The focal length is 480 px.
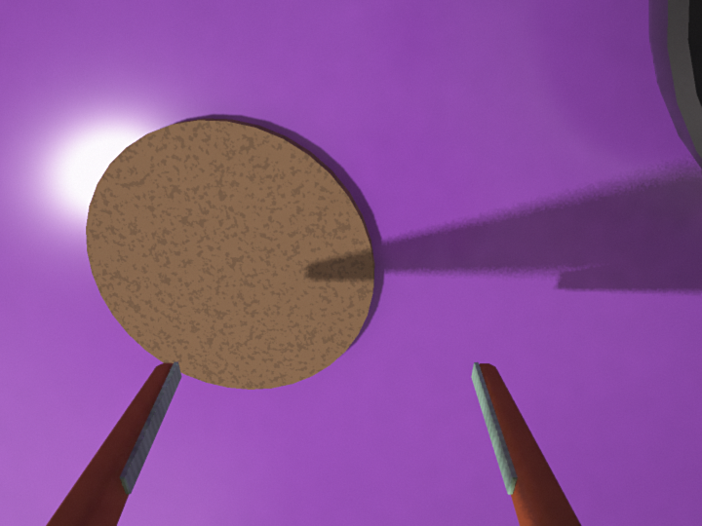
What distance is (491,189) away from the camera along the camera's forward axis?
131 mm

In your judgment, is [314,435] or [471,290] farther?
[314,435]

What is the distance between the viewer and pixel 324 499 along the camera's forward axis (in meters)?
0.189

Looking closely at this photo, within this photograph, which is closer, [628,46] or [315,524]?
[628,46]

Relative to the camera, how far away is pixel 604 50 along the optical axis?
115 mm

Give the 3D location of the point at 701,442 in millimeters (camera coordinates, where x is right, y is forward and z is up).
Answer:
(116, 158, -60)

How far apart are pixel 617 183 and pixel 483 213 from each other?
35 millimetres

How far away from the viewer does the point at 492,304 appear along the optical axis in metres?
0.146

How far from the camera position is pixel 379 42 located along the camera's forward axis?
0.119 meters

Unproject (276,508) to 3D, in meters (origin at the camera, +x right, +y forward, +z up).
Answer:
(-0.030, 0.195, -0.100)

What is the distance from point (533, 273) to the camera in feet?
0.460

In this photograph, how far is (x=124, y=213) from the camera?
142 millimetres

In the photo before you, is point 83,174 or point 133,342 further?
point 133,342

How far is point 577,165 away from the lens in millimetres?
126

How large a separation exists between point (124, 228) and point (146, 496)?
0.404 feet

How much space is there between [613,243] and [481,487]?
0.102m

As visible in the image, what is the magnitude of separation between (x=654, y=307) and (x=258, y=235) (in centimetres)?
11.8

